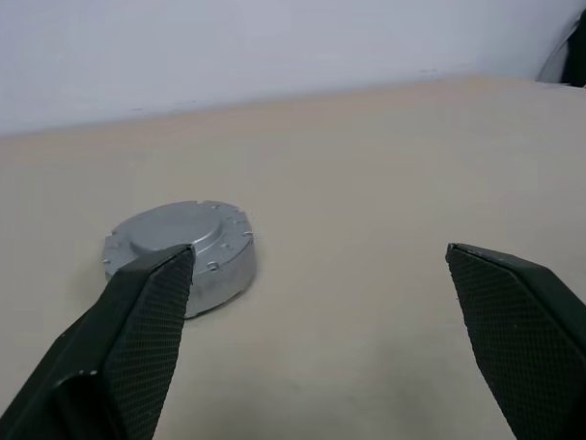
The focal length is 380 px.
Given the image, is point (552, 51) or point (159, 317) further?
point (552, 51)

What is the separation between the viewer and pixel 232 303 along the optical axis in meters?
0.22

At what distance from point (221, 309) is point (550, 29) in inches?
40.92

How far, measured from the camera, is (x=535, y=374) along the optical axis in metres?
0.07

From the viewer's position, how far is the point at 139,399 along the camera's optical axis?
0.07 metres

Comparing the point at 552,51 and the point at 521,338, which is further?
the point at 552,51

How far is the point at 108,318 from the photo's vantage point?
6.3cm

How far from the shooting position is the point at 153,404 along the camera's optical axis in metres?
0.07

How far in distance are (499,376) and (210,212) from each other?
0.18 meters

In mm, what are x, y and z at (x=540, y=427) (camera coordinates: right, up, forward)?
(43, -36, 66)

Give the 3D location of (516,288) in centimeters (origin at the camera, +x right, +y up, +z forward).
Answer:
(4.3, -1.3, 7.3)

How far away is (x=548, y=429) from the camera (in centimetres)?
6.4

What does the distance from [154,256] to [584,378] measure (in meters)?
0.08

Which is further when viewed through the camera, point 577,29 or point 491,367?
point 577,29

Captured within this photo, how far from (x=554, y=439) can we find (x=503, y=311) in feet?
0.07

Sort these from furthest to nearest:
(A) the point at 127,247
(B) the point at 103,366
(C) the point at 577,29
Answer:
(C) the point at 577,29
(A) the point at 127,247
(B) the point at 103,366

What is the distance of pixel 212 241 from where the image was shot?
21.4 centimetres

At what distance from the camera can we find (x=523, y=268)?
0.249ft

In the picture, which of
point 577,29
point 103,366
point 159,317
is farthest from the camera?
point 577,29

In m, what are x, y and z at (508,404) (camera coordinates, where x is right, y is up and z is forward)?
(0.043, -0.037, 0.075)

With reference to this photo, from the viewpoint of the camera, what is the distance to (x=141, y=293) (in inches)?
2.72
